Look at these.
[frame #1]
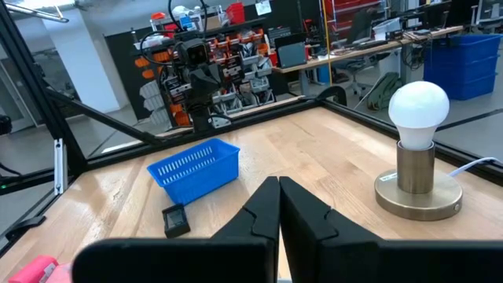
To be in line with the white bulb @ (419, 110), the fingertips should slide 168 mm right.
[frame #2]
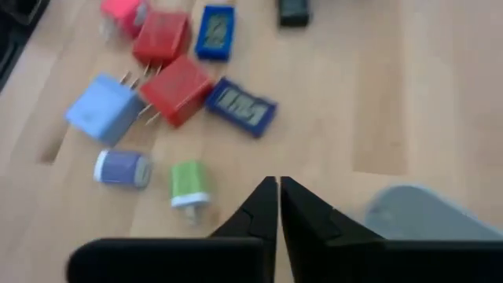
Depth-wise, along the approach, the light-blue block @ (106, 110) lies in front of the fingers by 124 mm.
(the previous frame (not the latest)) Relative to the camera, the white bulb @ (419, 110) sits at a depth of 271 mm.
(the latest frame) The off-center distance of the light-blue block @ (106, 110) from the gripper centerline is 141 mm left.
